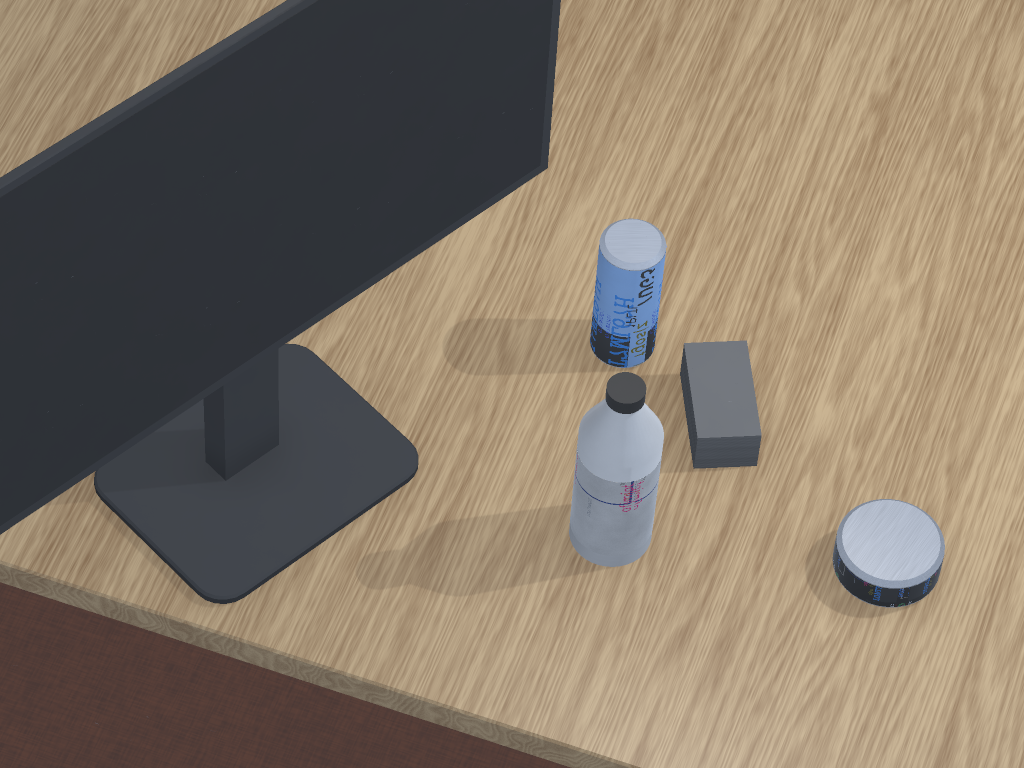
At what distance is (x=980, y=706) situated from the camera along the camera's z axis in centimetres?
297.4

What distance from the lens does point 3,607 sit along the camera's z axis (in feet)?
13.02

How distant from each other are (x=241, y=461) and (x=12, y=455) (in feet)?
1.00

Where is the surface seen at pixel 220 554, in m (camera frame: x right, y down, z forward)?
(-0.227, 0.133, 3.017)

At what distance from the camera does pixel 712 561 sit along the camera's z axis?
3046 mm

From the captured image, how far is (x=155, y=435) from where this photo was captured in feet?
10.12

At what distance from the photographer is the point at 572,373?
3.15 metres

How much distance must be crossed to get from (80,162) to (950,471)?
841mm

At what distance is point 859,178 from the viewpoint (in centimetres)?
329.4

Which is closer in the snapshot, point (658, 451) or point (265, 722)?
point (658, 451)

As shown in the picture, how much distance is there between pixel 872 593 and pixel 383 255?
461mm

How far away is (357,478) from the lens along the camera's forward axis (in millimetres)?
3067

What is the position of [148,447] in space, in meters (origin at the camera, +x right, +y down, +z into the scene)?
(-0.288, 0.050, 3.077)

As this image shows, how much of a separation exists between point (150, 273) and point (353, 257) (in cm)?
23.6

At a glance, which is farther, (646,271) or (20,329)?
(646,271)

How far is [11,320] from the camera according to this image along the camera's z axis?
2.68 meters

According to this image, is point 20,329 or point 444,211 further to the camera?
point 444,211
